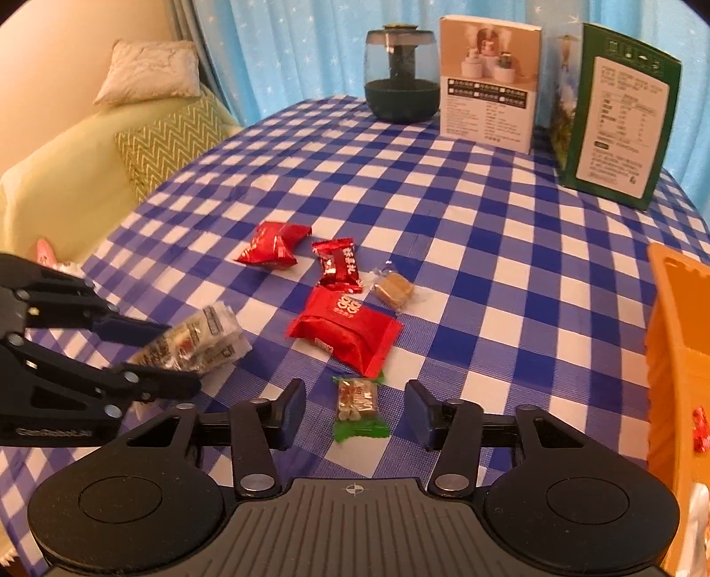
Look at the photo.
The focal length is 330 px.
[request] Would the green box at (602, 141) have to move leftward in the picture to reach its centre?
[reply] yes
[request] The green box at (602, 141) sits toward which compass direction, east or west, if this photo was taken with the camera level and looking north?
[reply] east
